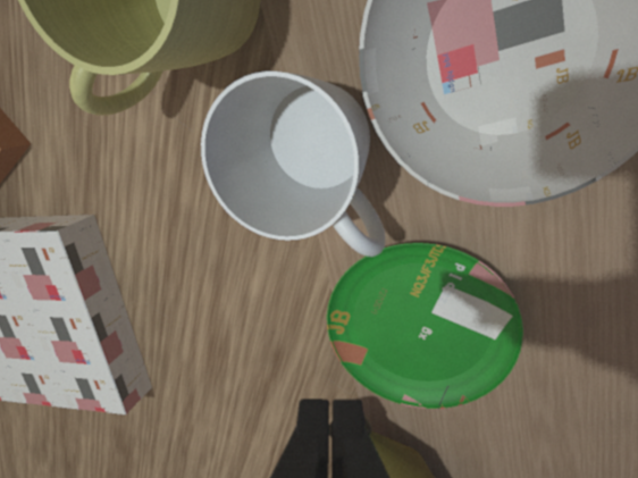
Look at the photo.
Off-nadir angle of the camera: 27°
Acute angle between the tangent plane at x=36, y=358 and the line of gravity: 90°
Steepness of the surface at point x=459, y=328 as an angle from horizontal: 0°
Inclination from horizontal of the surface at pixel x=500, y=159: 51°
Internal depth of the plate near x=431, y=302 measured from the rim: 0.9 cm
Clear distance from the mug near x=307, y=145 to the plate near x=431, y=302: 1.8 cm
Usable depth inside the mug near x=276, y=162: 7.0 cm
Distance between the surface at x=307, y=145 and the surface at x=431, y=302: 13.3 cm
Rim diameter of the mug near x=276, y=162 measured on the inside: 7.8 cm
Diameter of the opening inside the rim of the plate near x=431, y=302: 13.0 cm
